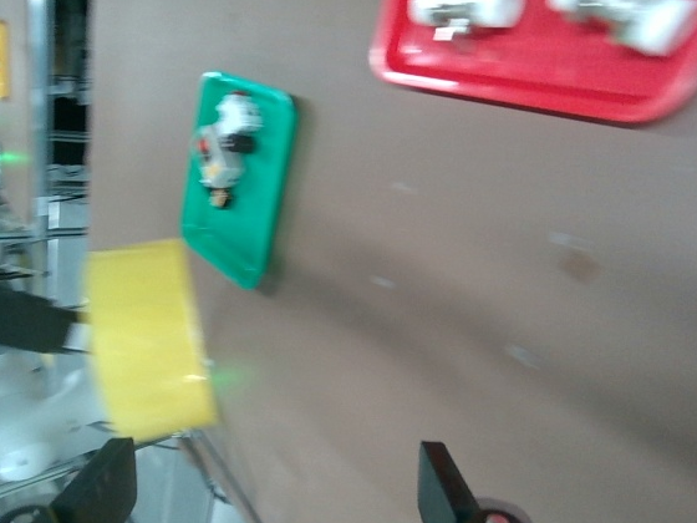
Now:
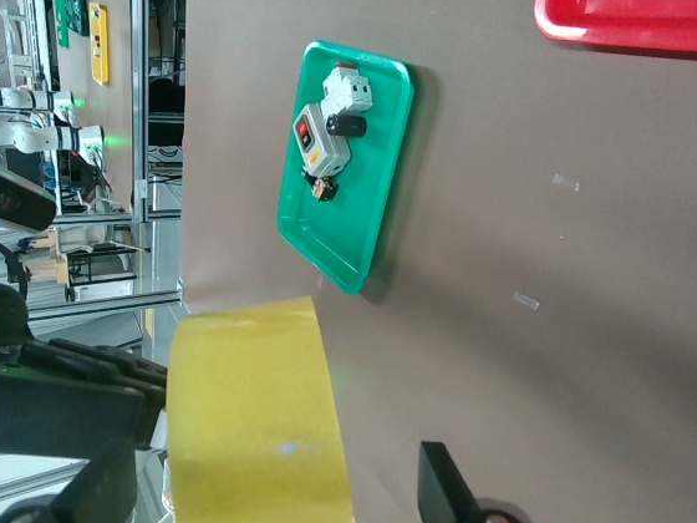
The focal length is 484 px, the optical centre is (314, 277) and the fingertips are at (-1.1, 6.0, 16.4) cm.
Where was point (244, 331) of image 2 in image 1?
[137, 256]
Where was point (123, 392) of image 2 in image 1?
[50, 307]
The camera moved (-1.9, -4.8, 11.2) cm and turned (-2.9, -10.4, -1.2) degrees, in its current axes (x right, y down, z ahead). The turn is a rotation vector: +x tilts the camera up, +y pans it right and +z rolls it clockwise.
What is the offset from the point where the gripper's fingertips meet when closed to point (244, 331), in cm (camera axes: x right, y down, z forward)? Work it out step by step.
In image 1: (137, 256)
Lens distortion: small
With the camera's turn undone = (137, 256) rotated by (2.9, 10.4, 1.2) degrees = (232, 230)
Shift in y = 230 - 331 = -101 px
Pixels from centre = 230 - 277 = -47 px
Depth = (focal length * move down - pixels from centre * move ahead) / shift = (484 * (-4.8) - (-47) * 11.2) / (-101) = (-2323.2 - (-526.4)) / (-101) = -1796.8 / (-101) = 17.8 cm
Right of the camera = (x - centre x) * depth / focal length = (244 - 314) * 17.8 / 484 = -2.6 cm
Down from the camera = (y - centre y) * depth / focal length = (331 - 277) * 17.8 / 484 = 2.0 cm
From the fingertips = (right, down, depth) - fingertips = (-2.6, 2.0, 17.8) - (-1.1, 6.0, 16.4) = (-1.5, -4.0, 1.4) cm
Would the fingertips close on that exact spot? no
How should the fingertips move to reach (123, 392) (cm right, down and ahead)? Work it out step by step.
In image 1: (50, 307)
Lens distortion: small
With the camera's turn undone = (50, 307) rotated by (2.9, 10.4, 1.2) degrees = (155, 277)
Shift in y = 277 - 392 = -115 px
Pixels from centre = 277 - 277 = 0 px
Depth = (focal length * move down - pixels from centre * move ahead) / shift = (484 * (-4.8) - 0 * 11.2) / (-115) = (-2323.2 - 0) / (-115) = -2323.2 / (-115) = 20.2 cm
Right of the camera = (x - centre x) * depth / focal length = (123 - 314) * 20.2 / 484 = -8.0 cm
Down from the camera = (y - centre y) * depth / focal length = (392 - 277) * 20.2 / 484 = 4.8 cm
From the fingertips = (right, down, depth) - fingertips = (-8.0, 4.8, 20.2) - (-1.1, 6.0, 16.4) = (-6.9, -1.2, 3.8) cm
Would the fingertips close on that exact spot? no
